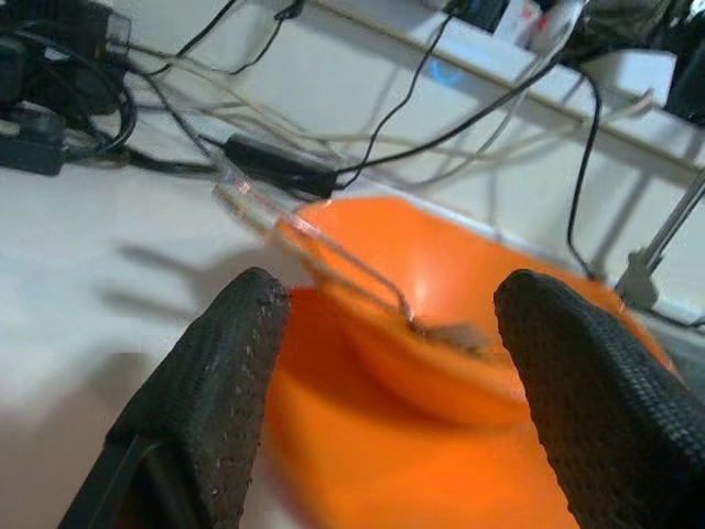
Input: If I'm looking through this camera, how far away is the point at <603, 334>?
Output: Approximately 7.1 cm.
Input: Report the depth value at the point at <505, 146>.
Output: The camera is 57.2 cm from the point at <505, 146>.
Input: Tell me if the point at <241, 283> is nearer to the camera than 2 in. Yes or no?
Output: no
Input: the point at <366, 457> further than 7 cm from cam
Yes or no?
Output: yes
